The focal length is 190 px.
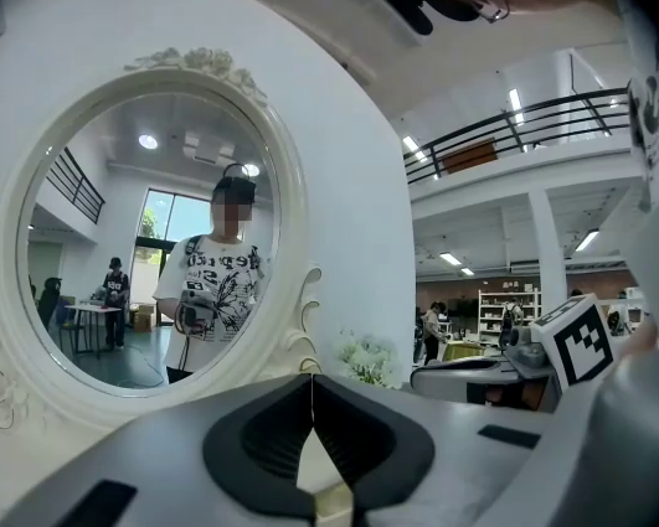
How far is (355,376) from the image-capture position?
11.82 inches

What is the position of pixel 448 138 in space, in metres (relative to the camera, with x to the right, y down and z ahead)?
(1.917, -2.028, 2.512)

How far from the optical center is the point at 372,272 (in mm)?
544

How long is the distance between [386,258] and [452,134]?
3274mm

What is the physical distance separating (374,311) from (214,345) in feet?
1.38

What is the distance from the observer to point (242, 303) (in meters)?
0.28

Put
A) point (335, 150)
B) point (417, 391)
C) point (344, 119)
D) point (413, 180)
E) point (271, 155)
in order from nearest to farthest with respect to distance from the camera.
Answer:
point (417, 391) < point (271, 155) < point (335, 150) < point (344, 119) < point (413, 180)

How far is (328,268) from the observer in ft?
1.36

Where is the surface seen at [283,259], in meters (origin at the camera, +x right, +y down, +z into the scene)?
(-0.079, -0.007, 0.317)

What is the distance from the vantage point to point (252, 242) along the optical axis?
316 mm

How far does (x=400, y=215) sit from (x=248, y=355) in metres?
0.75

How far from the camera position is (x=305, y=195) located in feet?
1.18

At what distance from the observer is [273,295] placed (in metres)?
0.29

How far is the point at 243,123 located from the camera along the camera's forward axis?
32.7 cm

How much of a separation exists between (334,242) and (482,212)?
2886mm

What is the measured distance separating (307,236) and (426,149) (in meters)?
3.52

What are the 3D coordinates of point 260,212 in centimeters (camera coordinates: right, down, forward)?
(-12.7, -9.7, 33.1)

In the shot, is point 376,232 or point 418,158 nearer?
point 376,232

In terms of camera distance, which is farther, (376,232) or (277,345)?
(376,232)

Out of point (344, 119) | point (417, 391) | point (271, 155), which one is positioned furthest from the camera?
point (344, 119)

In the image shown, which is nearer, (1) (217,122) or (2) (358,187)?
(1) (217,122)

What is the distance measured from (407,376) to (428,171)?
318.9 centimetres

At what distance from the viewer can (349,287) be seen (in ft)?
1.50
